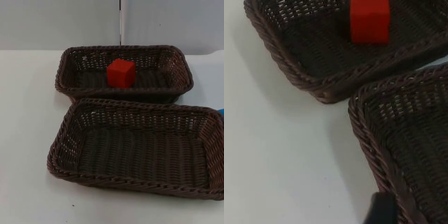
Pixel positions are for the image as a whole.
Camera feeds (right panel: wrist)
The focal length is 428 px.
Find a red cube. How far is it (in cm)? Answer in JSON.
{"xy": [368, 15], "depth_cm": 52.5}
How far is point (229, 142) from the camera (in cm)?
48.8
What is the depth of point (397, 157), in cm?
46.6
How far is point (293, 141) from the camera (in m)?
0.492
